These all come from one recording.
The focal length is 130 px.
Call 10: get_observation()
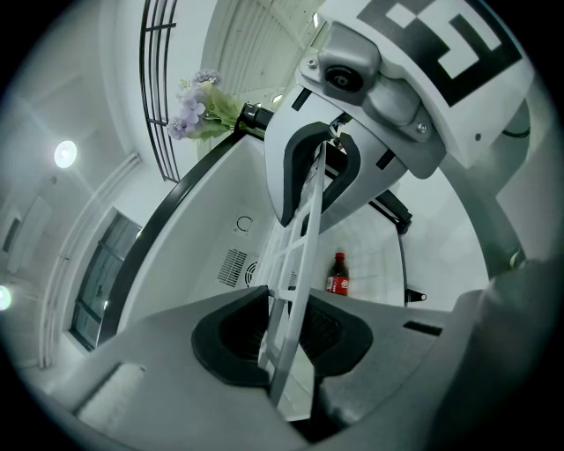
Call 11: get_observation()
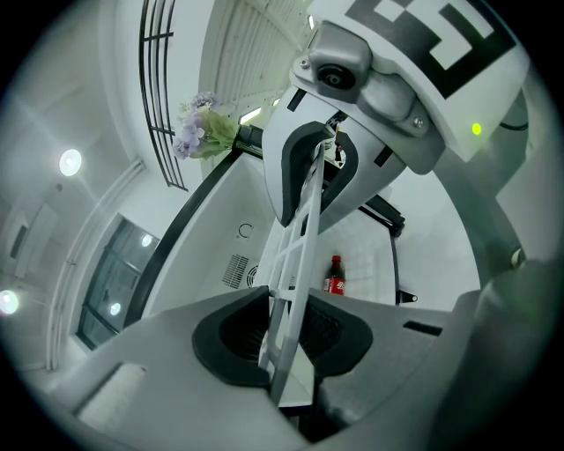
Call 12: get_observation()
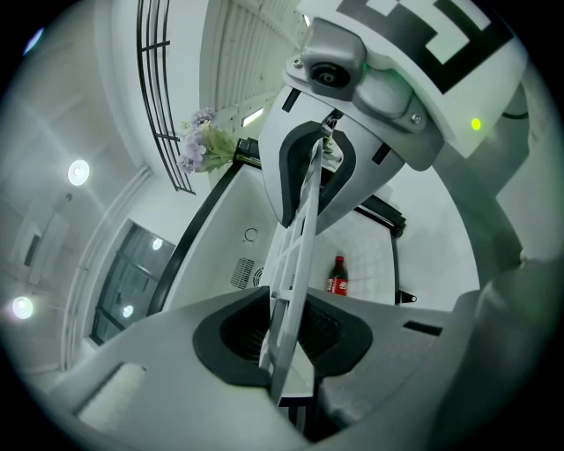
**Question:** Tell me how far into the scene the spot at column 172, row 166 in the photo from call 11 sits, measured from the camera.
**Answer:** Somewhere near 2344 mm.

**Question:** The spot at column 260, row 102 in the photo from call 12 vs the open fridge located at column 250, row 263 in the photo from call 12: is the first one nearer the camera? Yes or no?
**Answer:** no

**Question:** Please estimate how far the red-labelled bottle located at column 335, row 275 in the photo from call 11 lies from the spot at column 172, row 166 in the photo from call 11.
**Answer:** I get 3558 mm.

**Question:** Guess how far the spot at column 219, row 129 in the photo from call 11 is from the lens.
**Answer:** It's 205 mm away.

